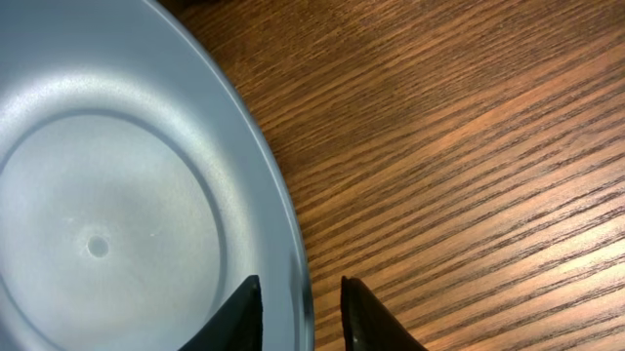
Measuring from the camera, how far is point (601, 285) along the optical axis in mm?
107

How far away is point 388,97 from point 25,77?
0.463 feet

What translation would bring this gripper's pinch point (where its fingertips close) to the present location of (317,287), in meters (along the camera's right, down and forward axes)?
(0.003, 0.009, 0.028)

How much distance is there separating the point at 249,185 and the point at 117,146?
57 millimetres

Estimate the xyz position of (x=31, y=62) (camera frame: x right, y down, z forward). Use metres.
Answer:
(-0.108, -0.043, 0.122)

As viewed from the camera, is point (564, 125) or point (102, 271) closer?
point (564, 125)

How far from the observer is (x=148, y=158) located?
122 millimetres

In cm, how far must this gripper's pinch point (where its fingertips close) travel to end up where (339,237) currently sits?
2.9

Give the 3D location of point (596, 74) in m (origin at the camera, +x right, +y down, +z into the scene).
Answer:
(0.092, -0.032, 0.101)

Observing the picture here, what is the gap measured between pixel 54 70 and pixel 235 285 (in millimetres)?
109

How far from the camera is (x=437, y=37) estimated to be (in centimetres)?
10.7

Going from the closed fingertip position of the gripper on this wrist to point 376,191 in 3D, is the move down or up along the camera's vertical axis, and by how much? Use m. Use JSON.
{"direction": "up", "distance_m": 0.029}

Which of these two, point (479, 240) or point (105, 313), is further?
point (105, 313)

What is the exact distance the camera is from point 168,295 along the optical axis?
12.9 centimetres

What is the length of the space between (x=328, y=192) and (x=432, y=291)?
0.05 meters

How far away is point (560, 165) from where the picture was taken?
106mm

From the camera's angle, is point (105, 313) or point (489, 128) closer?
point (489, 128)

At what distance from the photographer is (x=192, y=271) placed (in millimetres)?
125

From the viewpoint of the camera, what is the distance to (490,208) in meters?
0.11

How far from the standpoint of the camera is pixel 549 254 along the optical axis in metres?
0.11

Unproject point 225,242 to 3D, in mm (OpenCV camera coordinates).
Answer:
(-32, 26, 121)

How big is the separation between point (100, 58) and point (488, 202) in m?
0.15

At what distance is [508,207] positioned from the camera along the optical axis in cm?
10.9

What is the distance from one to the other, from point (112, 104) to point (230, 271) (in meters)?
0.08

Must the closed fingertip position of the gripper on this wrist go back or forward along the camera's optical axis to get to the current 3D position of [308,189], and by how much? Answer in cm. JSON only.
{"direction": "forward", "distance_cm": 2.4}
